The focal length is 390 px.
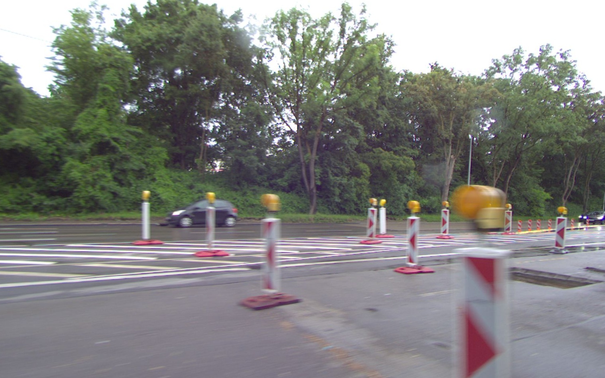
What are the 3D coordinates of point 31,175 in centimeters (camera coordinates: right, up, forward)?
(-1483, 70, 2079)

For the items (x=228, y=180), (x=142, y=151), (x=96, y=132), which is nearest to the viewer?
(x=96, y=132)

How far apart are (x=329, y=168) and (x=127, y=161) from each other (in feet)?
48.0

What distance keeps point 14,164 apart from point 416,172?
1302 inches

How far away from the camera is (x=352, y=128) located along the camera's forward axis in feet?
99.7

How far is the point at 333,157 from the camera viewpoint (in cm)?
3076

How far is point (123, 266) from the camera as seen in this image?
797 centimetres

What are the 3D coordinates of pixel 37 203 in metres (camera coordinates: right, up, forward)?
(-13.97, -0.75, 19.93)

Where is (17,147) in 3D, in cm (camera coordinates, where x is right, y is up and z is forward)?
(-1390, 197, 1851)

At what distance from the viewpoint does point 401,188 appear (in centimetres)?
3343

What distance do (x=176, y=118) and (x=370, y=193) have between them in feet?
57.4

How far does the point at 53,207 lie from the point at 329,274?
19137 mm

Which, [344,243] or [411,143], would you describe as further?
[411,143]

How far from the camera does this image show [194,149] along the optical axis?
30.0m

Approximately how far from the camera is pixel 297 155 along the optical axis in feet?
101

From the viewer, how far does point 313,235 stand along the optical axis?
15.4 m

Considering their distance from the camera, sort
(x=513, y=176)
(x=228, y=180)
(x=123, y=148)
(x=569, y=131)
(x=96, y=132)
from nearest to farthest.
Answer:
1. (x=96, y=132)
2. (x=123, y=148)
3. (x=228, y=180)
4. (x=569, y=131)
5. (x=513, y=176)

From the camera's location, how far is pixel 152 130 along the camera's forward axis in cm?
2856

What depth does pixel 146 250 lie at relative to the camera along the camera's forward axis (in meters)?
10.0

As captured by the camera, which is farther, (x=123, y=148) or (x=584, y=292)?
(x=123, y=148)

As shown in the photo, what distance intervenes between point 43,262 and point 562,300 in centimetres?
987

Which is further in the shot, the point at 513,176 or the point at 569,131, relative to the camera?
the point at 513,176

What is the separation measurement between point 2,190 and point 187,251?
51.4 ft
